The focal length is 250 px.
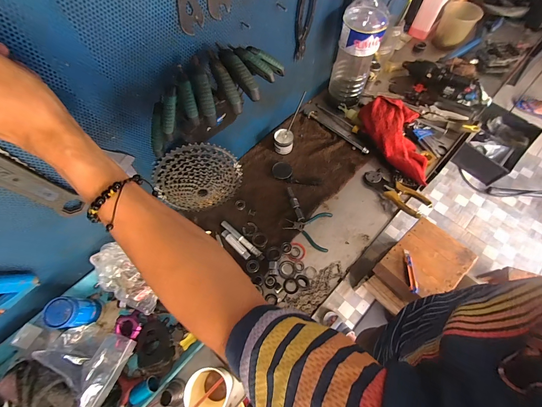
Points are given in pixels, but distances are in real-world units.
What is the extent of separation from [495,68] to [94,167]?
118.2 centimetres

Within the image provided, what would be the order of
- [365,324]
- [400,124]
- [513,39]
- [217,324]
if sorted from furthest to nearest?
[365,324]
[513,39]
[400,124]
[217,324]

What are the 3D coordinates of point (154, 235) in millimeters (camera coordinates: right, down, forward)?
(-114, 32, 248)

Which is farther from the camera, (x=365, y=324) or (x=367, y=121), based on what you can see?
(x=365, y=324)

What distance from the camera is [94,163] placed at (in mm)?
240

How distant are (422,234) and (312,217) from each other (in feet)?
2.392

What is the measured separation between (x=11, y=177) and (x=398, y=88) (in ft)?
3.318

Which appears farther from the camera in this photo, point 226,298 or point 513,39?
point 513,39

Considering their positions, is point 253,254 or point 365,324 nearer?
point 253,254

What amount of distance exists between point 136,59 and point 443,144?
786 mm

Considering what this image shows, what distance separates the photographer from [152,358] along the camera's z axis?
0.489 meters

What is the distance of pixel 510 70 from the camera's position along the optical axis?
846 millimetres

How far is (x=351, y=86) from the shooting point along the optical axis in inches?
28.64

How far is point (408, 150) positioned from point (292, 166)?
315mm

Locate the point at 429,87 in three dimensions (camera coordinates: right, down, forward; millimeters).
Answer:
(528, -387, 839)

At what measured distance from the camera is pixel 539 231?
150.2 cm

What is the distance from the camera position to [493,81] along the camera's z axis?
0.828 meters

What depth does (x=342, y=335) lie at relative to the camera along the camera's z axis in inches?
8.35

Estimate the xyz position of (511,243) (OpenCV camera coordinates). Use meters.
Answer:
(1.394, 0.230, 1.459)

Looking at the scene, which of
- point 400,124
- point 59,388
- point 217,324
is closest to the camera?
point 217,324

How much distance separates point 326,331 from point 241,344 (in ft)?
0.267

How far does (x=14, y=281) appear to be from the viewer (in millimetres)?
424

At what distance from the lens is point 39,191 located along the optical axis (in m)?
0.375
